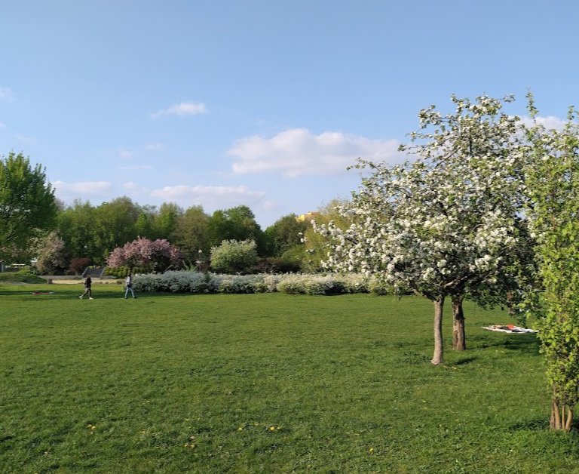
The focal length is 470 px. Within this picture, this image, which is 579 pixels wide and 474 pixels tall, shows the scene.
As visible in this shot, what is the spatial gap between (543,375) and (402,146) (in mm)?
6391

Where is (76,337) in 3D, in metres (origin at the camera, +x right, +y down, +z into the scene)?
(-6.96, 3.27, 15.45)

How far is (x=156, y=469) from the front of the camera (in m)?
5.86

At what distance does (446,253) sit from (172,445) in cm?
678

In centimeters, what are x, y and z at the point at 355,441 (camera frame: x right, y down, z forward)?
(94, 289, 671)

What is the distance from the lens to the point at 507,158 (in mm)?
9875

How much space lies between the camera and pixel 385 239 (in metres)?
10.7

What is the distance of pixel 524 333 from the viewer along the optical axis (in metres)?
16.2

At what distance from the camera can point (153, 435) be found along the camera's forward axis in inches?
271

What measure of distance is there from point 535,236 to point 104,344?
1189 cm

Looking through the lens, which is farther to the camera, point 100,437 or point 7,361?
point 7,361

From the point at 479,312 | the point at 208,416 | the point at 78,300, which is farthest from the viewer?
the point at 78,300

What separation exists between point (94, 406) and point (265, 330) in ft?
29.7

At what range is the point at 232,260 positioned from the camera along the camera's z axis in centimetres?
5062

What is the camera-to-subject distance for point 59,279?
60.4m

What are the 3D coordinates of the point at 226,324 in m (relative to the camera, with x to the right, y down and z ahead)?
(-2.48, 3.43, 18.62)

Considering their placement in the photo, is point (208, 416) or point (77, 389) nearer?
point (208, 416)

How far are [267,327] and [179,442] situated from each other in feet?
36.2

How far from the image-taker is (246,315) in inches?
846

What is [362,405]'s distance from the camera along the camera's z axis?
836 centimetres

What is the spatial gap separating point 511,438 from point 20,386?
8947 mm

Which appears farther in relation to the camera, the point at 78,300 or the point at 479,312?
the point at 78,300

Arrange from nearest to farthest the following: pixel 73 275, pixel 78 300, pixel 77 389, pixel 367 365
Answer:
1. pixel 77 389
2. pixel 367 365
3. pixel 78 300
4. pixel 73 275
